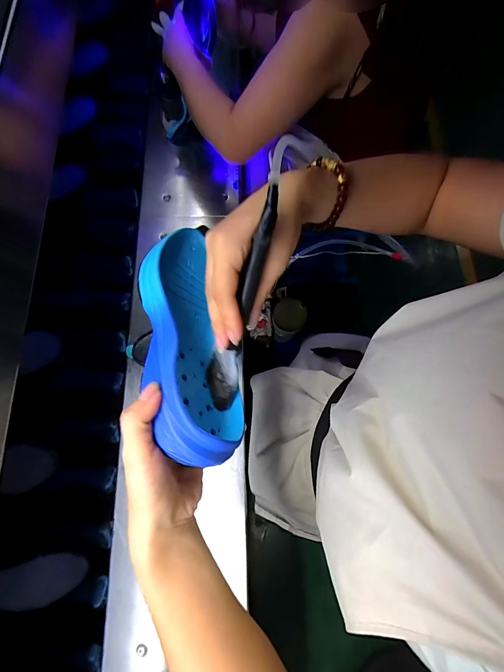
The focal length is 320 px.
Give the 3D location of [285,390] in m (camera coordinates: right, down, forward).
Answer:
(0.048, 0.077, 0.457)

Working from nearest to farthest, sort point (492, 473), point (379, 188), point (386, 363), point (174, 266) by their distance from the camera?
point (492, 473) < point (386, 363) < point (379, 188) < point (174, 266)

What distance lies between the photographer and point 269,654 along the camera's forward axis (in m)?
0.255

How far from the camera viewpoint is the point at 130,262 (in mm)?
799

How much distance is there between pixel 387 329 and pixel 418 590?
0.186 m

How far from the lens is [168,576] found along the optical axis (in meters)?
0.224

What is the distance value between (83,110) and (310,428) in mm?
852

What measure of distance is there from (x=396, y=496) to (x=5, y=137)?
0.867m

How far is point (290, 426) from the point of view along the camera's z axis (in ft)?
1.388

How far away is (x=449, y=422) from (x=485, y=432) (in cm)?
1.8

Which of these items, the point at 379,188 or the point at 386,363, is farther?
the point at 379,188

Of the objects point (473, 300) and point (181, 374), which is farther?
point (181, 374)

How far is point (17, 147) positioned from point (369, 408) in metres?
0.814

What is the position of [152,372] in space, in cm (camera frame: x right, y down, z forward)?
(-7.8, 2.9, 25.1)

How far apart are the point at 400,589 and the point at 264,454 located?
30.2 cm

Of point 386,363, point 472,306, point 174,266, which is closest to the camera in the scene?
point 472,306

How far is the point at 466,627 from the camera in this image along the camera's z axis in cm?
14.3

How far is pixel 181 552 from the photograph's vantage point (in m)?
0.233

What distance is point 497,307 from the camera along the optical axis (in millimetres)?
191

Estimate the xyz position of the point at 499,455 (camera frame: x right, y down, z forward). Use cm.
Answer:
(11.5, 5.5, 14.9)

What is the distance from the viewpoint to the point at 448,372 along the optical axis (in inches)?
7.29

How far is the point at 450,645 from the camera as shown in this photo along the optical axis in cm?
14.8

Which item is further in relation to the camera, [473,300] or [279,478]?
[279,478]
